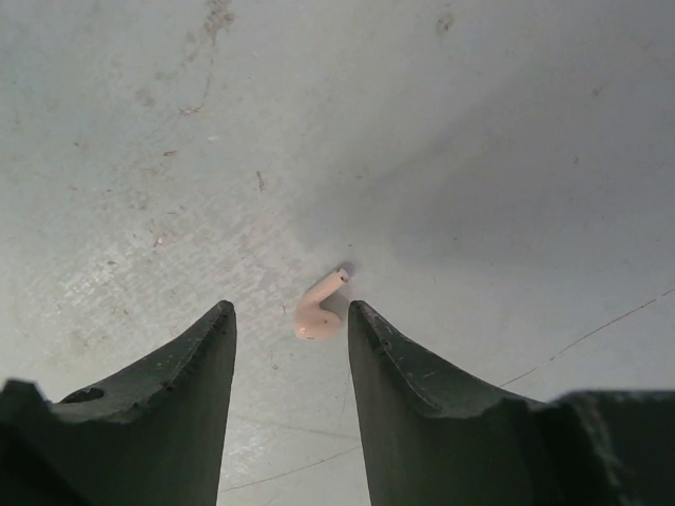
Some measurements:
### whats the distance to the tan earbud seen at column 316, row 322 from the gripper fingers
The tan earbud seen at column 316, row 322 is 30 mm away.

